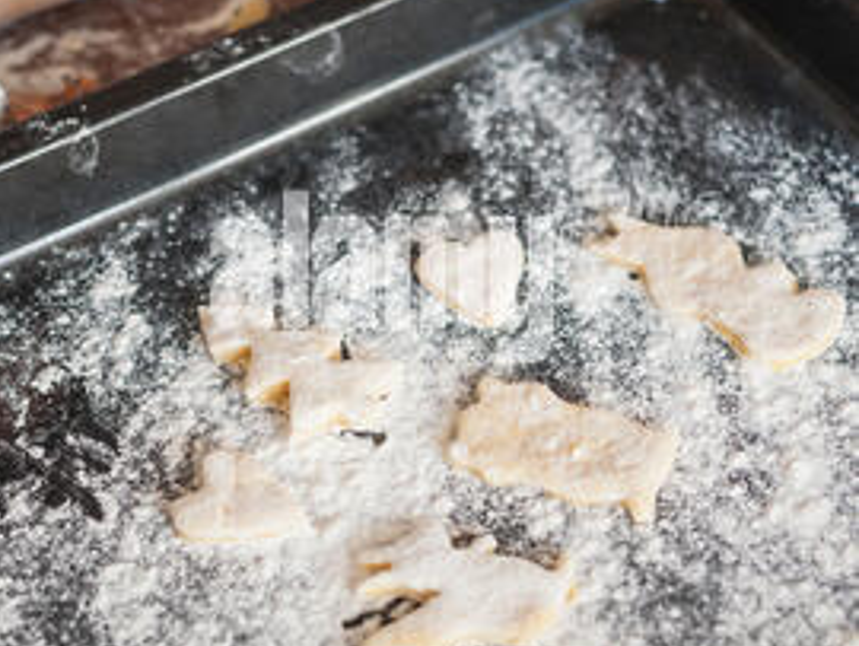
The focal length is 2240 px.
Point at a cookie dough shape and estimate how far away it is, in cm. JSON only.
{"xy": [726, 291], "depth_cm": 54.8}
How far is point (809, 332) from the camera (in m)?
0.536
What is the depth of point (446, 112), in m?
0.603
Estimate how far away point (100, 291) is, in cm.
56.4
